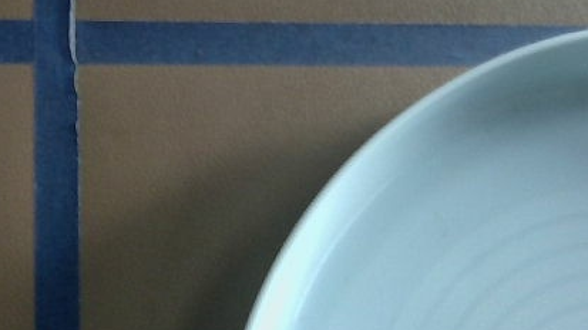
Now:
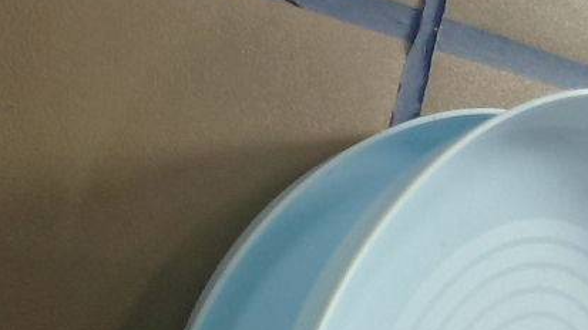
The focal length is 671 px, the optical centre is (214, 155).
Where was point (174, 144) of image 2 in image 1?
out of view
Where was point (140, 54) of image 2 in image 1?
out of view
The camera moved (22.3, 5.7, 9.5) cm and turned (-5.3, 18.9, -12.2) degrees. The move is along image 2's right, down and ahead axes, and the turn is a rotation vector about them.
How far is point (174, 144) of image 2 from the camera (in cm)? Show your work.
In image 1: out of view, so can't triangulate
Depth by eye: about 17.3 cm
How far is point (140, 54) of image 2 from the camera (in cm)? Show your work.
In image 1: out of view, so can't triangulate
Depth by eye: about 16.7 cm
